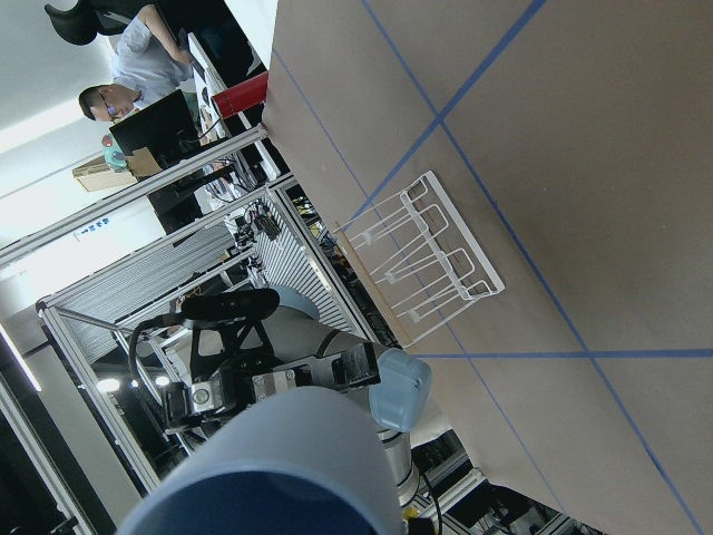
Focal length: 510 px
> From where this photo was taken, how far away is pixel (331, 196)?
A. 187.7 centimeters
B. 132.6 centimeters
B
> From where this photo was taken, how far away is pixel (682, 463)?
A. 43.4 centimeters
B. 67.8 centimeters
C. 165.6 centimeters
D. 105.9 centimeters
B
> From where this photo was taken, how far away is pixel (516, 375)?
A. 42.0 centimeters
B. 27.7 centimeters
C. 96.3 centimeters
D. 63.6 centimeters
C
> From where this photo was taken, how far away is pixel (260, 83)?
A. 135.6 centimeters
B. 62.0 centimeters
A
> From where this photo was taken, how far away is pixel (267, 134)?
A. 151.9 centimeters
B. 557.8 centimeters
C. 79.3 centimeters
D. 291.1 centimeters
A
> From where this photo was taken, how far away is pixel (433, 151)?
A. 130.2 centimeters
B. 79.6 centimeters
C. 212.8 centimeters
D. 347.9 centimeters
B
